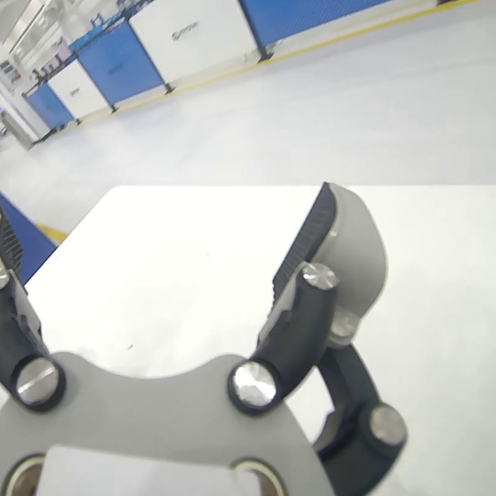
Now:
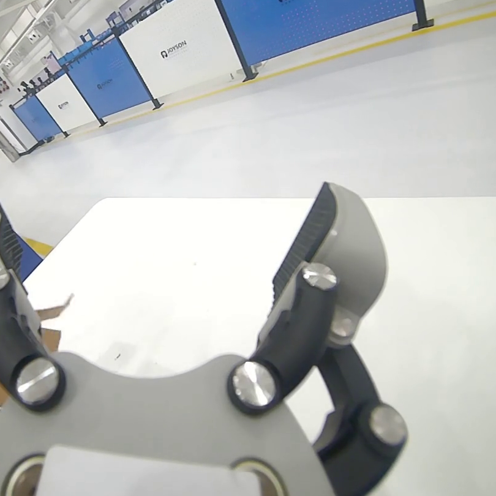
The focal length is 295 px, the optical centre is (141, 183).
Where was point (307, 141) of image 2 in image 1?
[325, 124]
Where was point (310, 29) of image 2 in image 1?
[329, 5]
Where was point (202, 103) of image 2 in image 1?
[216, 86]
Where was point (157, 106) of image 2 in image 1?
[169, 90]
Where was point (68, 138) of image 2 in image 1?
[81, 125]
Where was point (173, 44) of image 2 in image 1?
[184, 25]
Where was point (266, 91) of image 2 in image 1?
[281, 72]
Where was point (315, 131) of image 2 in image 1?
[333, 113]
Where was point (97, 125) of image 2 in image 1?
[109, 112]
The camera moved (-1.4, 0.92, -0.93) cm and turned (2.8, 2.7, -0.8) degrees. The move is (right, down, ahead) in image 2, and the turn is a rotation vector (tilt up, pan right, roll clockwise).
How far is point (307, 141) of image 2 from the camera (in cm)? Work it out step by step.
In image 1: (325, 124)
Lens distortion: small
Without the rotation = (325, 124) rotated by (-2.8, -2.7, 0.8) degrees = (306, 143)
Disparity in y = 143 − 141 = 2 px, too small to triangulate
Estimated depth ≈ 178.6 cm
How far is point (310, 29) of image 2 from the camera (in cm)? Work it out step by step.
In image 1: (329, 5)
Lens distortion: too large to triangulate
Estimated depth ≈ 258.8 cm
